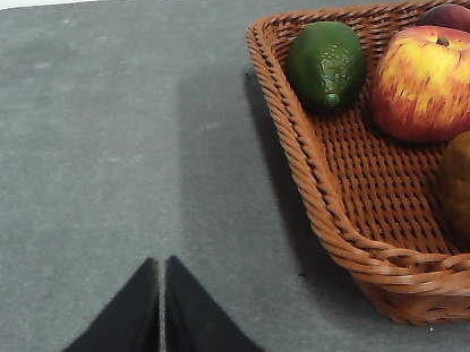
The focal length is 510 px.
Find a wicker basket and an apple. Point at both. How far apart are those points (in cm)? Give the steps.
Wicker basket: pixel (366, 182), depth ≈ 31.3 cm
Apple: pixel (434, 77), depth ≈ 30.2 cm
Difference across the image ≈ 7.2 cm
Depth difference = 31.3 - 30.2 = 1.1 cm
Total distance = sqrt(difference across the image^2 + depth difference^2) = sqrt(7.2^2 + 1.1^2) = 7.3 cm
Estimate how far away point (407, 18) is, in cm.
41.2
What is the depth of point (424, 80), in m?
0.30
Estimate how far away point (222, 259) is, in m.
0.28
